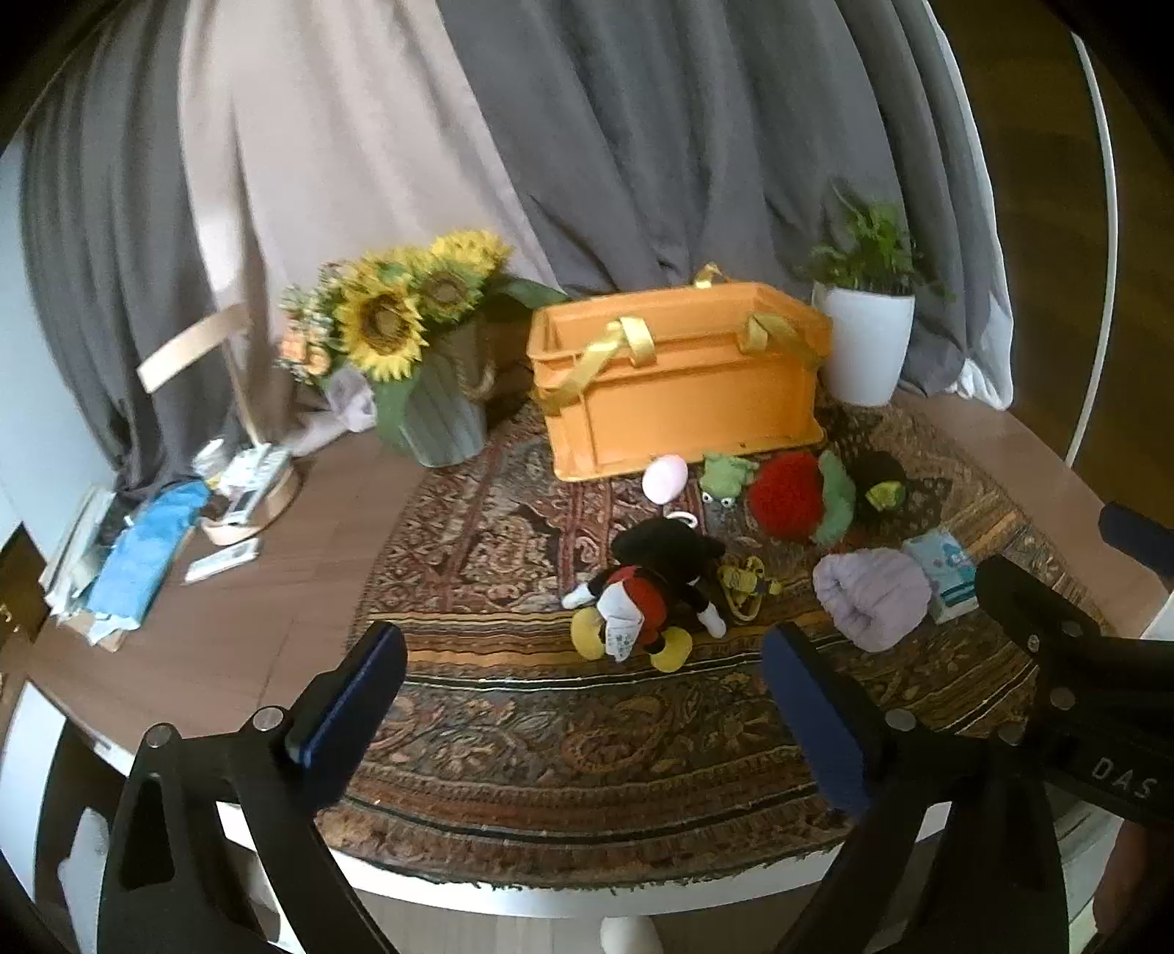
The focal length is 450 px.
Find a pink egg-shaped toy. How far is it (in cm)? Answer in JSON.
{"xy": [665, 478], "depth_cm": 40.6}
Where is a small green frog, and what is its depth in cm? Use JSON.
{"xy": [727, 478], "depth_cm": 39.1}
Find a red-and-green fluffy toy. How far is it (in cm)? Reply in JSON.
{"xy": [804, 496], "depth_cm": 32.0}
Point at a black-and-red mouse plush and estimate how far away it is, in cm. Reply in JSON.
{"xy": [650, 588], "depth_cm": 25.9}
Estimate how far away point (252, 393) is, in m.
0.587
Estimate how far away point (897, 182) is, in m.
0.376
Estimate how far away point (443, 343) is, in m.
0.432
